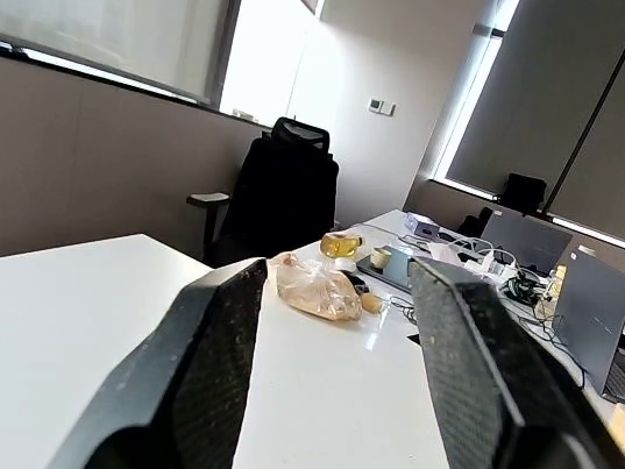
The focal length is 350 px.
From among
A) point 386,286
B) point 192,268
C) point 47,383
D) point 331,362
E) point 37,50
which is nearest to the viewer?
point 47,383

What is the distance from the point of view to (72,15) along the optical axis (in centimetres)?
117.1

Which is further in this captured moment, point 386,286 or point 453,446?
point 386,286

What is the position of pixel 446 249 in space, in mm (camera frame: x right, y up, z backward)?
(339, -39, -878)

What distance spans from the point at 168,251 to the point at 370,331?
39.2 centimetres

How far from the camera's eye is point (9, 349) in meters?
0.36

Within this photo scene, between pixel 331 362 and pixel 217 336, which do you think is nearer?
pixel 217 336

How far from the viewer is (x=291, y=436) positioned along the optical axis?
35.8 cm

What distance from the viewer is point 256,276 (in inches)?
3.63

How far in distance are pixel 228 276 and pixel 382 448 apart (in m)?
0.39

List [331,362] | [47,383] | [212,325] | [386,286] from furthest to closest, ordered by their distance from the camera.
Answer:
[386,286] → [331,362] → [47,383] → [212,325]

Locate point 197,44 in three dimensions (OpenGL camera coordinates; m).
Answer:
(-0.507, 0.837, -1.617)

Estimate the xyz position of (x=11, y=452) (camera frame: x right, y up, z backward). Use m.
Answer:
(-0.230, -0.166, -0.272)

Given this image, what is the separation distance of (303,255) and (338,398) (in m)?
0.45

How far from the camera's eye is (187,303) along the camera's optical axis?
0.230 ft

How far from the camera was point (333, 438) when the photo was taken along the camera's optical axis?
372mm

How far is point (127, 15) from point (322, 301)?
1.33m

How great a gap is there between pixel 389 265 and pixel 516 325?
89.7 cm

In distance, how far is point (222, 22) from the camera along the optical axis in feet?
5.55

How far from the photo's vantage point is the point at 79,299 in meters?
0.46

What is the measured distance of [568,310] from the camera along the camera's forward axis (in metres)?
0.83

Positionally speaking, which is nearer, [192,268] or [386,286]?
[192,268]

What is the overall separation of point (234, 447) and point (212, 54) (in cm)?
191.0
